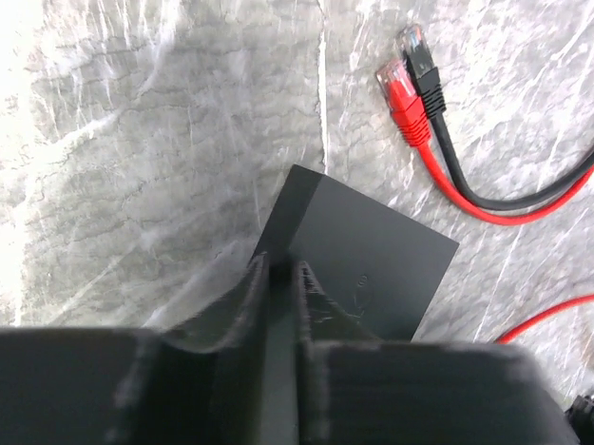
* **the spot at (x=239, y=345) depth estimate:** 7.8 cm.
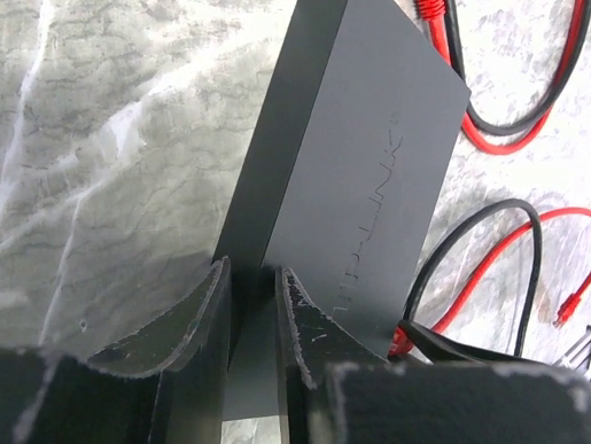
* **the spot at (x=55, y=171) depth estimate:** 11.8 cm.
